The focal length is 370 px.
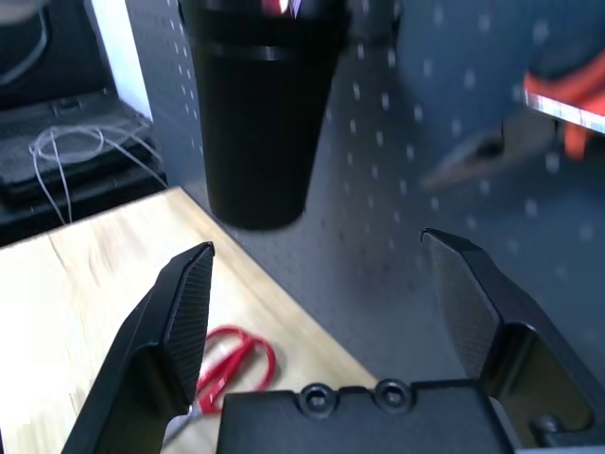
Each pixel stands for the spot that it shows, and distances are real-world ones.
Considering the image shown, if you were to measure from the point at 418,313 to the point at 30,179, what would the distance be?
0.749 meters

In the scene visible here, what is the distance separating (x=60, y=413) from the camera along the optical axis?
12.46 inches

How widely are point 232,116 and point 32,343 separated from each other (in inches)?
13.73

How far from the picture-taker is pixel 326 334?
389mm

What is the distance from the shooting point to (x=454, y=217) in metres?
0.214

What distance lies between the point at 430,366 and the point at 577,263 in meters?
0.142

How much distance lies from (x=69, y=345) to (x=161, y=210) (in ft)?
0.759

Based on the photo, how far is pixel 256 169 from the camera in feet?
0.618

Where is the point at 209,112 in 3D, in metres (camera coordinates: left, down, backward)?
(0.042, -0.055, -0.177)

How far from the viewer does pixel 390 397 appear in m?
0.062

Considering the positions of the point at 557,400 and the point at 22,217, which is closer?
the point at 557,400

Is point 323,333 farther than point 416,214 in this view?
Yes

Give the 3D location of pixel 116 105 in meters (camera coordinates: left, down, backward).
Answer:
(0.489, -0.331, -0.995)

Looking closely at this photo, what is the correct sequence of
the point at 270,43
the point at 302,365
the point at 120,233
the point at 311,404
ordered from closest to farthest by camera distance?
the point at 311,404 < the point at 270,43 < the point at 302,365 < the point at 120,233

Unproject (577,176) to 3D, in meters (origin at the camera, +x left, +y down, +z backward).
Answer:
(-0.121, -0.023, -0.159)

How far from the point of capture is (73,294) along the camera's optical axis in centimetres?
41.8

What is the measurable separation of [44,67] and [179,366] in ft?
4.153

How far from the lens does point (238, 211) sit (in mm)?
205

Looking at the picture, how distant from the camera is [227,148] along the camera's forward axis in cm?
18.4

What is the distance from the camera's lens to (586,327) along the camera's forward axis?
18.3 centimetres

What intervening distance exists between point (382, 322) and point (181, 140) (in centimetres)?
36.8

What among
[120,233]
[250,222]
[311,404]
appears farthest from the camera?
[120,233]

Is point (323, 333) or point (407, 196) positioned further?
point (323, 333)
